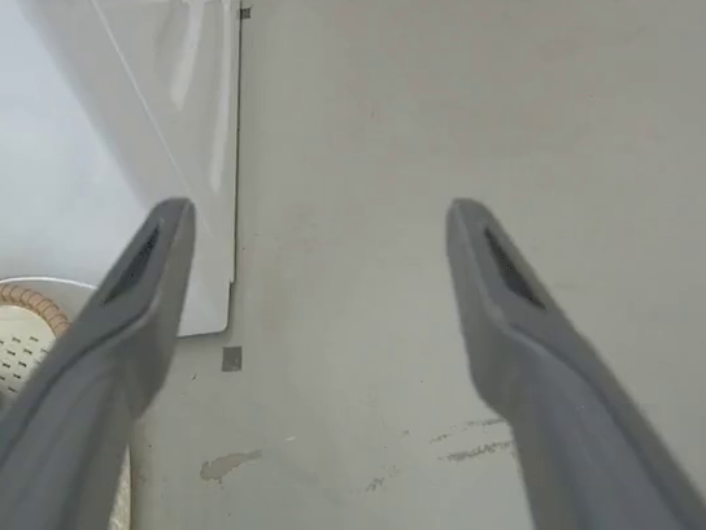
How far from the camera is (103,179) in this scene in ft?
1.058

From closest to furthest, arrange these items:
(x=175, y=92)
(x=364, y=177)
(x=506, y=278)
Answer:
(x=506, y=278), (x=175, y=92), (x=364, y=177)

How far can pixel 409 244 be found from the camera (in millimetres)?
551

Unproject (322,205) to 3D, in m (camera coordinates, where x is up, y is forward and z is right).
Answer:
(0.055, 0.580, -0.029)

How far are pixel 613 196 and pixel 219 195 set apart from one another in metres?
0.333

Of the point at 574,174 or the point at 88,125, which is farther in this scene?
the point at 574,174

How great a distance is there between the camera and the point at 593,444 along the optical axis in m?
0.073

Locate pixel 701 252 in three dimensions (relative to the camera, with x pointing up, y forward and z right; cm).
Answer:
(1.1, 51.9, 27.2)

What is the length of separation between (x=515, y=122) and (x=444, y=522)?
35.7 centimetres

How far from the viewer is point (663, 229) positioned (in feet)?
1.749

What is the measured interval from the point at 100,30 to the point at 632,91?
50.4 cm

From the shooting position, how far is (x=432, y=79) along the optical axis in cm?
64.5

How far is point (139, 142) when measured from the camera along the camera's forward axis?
1.120 ft

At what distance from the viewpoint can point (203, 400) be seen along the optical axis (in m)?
0.498

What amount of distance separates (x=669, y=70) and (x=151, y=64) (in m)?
0.499

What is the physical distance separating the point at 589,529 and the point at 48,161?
30.8 cm

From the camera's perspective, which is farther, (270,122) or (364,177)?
(270,122)

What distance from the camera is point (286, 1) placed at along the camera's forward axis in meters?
0.740

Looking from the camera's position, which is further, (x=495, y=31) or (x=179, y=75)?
(x=495, y=31)

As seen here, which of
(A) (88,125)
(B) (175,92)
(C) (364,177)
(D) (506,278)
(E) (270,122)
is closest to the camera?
(D) (506,278)

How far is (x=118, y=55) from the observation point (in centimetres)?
32.2

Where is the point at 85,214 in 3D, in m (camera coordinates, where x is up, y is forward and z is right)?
(0.028, 0.346, -0.152)

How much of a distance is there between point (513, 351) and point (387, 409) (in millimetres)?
405
